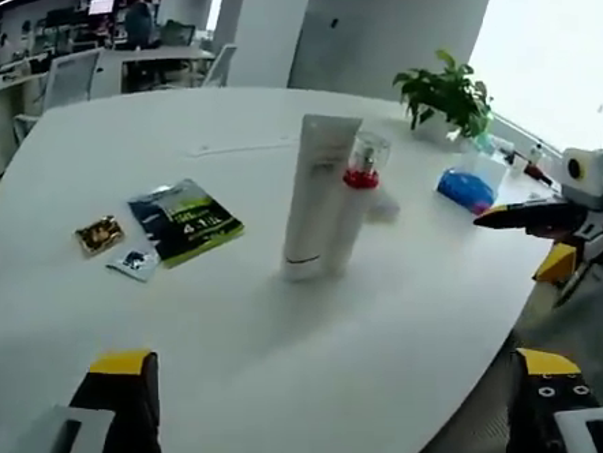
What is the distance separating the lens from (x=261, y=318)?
0.911ft

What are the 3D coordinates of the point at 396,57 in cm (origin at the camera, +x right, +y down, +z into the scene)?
(92.2, -173.3, 247.0)

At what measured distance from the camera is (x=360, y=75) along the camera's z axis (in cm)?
287.0

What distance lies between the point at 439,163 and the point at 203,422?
2.840 ft

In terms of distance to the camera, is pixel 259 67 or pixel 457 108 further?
pixel 259 67

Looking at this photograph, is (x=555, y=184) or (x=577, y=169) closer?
(x=577, y=169)

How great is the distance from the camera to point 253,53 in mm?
2570

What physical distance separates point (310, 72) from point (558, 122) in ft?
9.830

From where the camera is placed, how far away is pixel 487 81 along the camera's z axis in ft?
6.130

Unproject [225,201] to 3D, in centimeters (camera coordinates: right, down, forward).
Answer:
(-11.5, -3.8, 42.5)

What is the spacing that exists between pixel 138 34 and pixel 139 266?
13.916 feet

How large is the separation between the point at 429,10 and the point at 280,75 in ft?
5.727

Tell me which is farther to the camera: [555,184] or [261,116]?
[555,184]

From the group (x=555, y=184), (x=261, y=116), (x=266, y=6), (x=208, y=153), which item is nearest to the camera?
(x=208, y=153)

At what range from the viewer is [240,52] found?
2496mm

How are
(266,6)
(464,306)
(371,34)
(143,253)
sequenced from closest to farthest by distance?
(143,253) < (464,306) < (266,6) < (371,34)

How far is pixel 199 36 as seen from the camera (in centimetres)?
433.7

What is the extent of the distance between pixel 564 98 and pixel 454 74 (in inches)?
62.75

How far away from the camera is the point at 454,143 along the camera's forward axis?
978 mm

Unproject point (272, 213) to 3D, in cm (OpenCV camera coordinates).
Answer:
(-4.3, -1.9, 42.2)

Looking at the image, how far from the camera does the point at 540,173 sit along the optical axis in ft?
3.507

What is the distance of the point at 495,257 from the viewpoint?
44.4 centimetres

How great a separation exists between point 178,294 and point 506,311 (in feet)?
1.434
